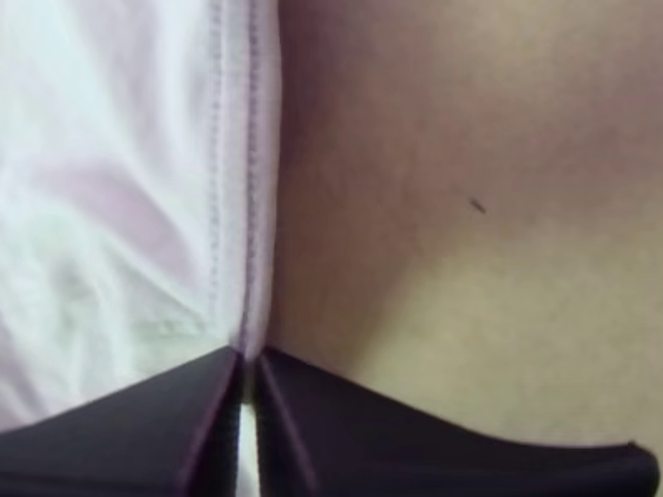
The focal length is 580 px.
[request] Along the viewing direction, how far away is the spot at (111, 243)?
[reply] 14 centimetres
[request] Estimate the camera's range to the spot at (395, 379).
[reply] 14 centimetres
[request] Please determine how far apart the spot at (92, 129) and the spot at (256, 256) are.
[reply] 5 centimetres
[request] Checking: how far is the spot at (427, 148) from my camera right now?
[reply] 12 centimetres
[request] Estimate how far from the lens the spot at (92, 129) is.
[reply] 14 centimetres
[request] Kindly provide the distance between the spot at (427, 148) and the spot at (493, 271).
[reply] 3 centimetres
